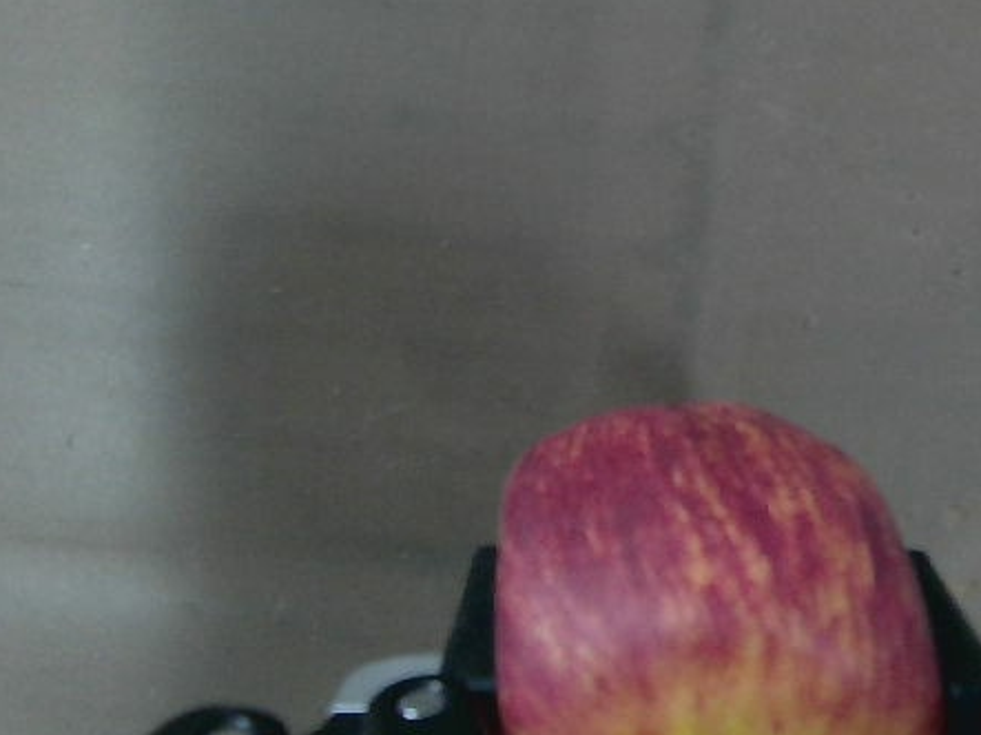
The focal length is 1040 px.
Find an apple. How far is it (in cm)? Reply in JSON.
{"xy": [714, 640], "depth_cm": 10.8}
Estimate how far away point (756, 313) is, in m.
0.185
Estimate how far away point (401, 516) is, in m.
0.196
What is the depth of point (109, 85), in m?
0.179
